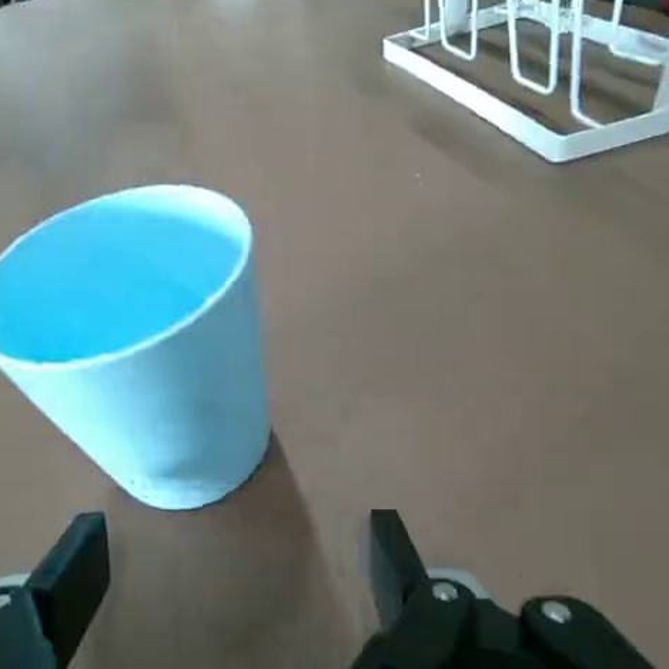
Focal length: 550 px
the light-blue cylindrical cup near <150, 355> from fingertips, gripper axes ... Left: 1.8 centimetres / up: 5.2 centimetres / back: 2.9 centimetres
